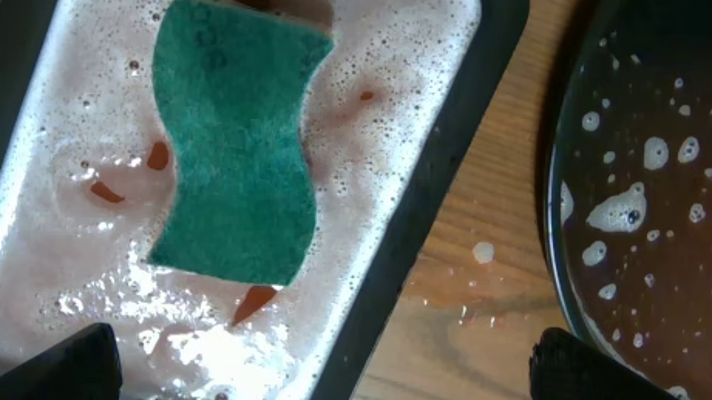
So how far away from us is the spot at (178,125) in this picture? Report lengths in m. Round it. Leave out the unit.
0.20
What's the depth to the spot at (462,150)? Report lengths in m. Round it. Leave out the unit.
0.22
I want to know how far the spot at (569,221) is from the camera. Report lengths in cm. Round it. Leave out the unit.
28
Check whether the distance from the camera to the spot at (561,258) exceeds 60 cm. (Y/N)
N.
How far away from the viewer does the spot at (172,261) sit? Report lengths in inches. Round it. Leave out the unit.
8
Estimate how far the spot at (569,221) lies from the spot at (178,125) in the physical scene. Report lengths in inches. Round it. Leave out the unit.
8
